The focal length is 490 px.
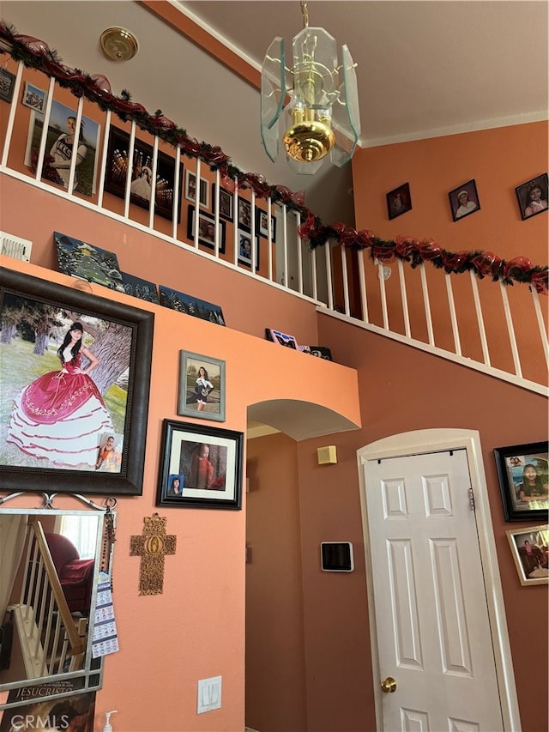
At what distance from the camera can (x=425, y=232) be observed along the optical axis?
4227 mm

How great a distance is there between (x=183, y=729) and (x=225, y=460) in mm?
1112

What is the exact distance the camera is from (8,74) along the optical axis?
362 centimetres

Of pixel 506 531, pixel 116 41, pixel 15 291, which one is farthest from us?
pixel 116 41

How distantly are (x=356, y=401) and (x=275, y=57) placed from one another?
218 cm

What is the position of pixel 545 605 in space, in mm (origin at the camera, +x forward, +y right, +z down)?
(2303, 1266, 1116)

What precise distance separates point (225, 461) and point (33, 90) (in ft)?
10.8

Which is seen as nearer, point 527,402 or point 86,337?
point 86,337

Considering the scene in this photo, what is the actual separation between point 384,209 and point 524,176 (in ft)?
3.93

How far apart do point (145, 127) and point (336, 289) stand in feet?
11.9

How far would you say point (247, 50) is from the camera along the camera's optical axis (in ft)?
13.3

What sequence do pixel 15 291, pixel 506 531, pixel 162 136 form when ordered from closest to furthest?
pixel 15 291 → pixel 506 531 → pixel 162 136

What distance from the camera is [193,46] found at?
3850 millimetres

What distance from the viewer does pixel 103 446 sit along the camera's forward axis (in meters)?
2.05

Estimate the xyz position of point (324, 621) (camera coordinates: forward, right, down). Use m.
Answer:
(3.13, 0.32, 1.62)

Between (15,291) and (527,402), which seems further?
(527,402)

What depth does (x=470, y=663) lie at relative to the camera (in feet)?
8.07

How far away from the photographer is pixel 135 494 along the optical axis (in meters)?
2.08

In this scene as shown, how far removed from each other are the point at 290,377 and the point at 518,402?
4.11 ft

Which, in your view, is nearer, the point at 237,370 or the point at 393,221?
the point at 237,370

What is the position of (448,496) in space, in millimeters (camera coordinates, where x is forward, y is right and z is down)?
(2725, 958, 719)

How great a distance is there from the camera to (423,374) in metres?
3.04

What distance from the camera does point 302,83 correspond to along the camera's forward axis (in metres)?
1.62
